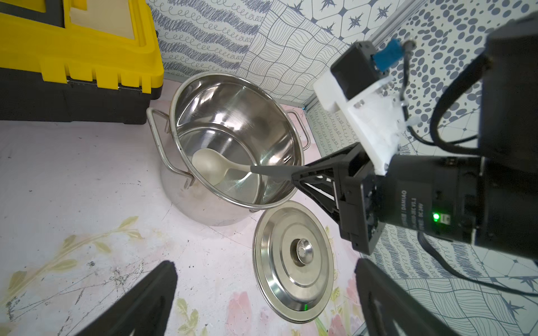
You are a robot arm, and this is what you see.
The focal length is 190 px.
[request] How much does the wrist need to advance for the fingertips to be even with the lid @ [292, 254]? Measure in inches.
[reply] ~10.3 inches
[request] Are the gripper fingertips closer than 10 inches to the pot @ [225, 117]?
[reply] nope
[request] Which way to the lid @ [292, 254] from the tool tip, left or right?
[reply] right
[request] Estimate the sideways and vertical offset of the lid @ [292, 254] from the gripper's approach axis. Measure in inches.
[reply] right by 2.7 inches, then down by 12.4 inches
